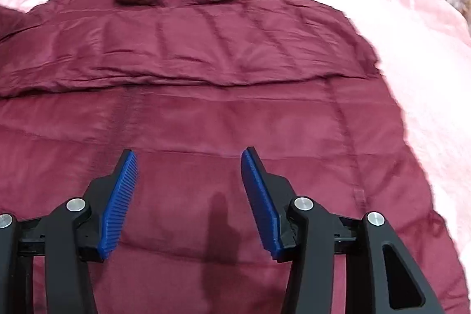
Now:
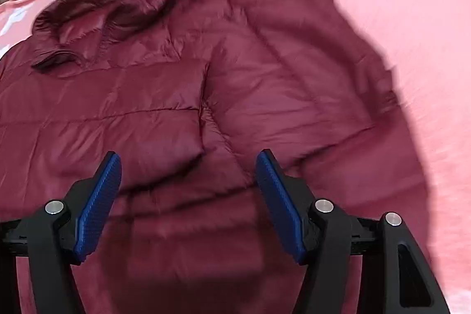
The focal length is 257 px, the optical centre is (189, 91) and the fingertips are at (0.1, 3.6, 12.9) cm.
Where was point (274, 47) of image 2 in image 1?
[312, 28]
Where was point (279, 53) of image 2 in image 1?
[315, 31]
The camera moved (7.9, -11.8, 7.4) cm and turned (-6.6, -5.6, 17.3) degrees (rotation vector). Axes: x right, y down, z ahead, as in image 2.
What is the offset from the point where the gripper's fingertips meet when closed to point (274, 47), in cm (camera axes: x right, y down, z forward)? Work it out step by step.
Match in image 1: (312, 28)
Lens distortion: too large to triangulate
Estimated depth ≈ 17.0 cm
Right of the camera ≈ 5.9 cm
Down from the camera ≈ -3.1 cm
From the fingertips = (right, down, depth) - fingertips = (5.9, -3.1, 17.0) - (0.1, 3.6, 12.9) = (5.8, -6.7, 4.1) cm
Between the fingers? no
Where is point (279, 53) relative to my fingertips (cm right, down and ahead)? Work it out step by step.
Match in image 1: (315, 31)
Lens distortion: too large to triangulate
Estimated depth ≈ 16.6 cm
Right of the camera ≈ 6.2 cm
Down from the camera ≈ -2.6 cm
From the fingertips = (right, down, depth) - fingertips = (6.2, -2.6, 16.6) - (0.1, 3.6, 12.9) = (6.1, -6.2, 3.7) cm
Between the fingers? no
